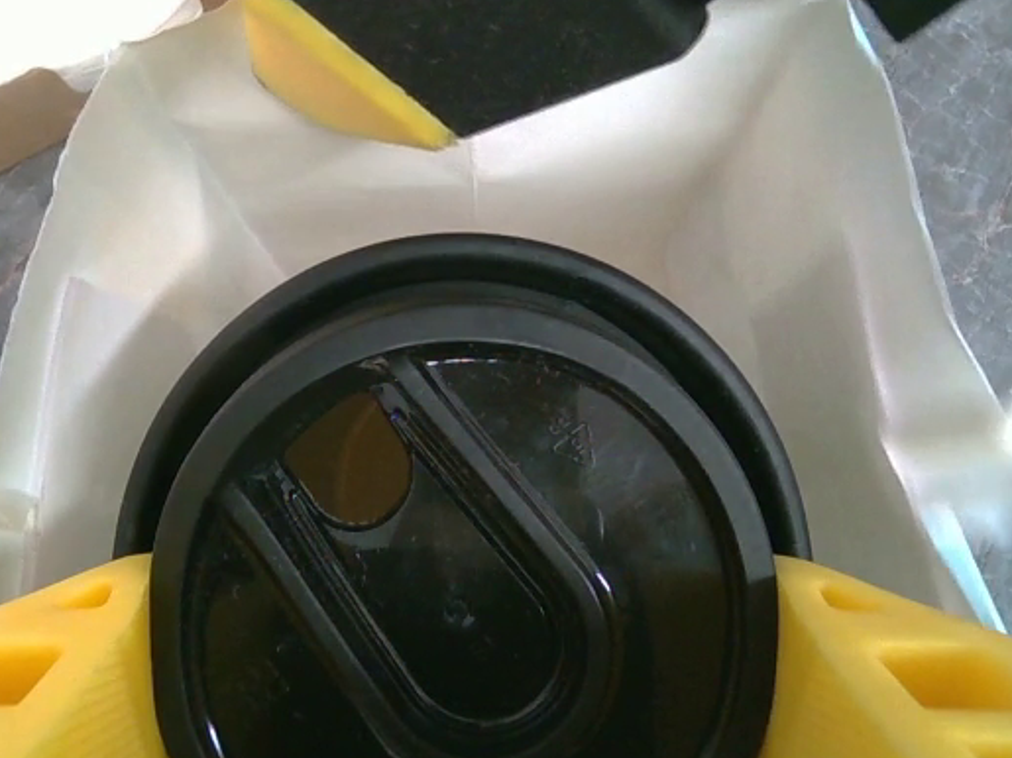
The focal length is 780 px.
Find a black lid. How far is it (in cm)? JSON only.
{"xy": [464, 550], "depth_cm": 8.6}
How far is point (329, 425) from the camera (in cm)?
8.7
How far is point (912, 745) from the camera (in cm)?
5.9
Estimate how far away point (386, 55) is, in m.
0.100
